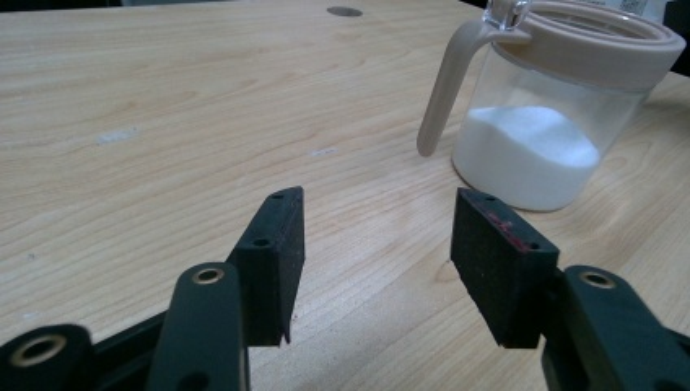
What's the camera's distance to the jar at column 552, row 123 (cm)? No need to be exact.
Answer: 17cm
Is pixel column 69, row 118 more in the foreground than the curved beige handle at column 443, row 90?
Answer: no
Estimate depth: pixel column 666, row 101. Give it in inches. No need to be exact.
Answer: 14in
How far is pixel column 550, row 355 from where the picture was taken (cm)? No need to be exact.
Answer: 7cm
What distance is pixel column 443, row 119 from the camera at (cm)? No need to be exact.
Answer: 18cm
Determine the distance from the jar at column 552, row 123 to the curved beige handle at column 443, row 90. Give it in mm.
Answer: 54mm
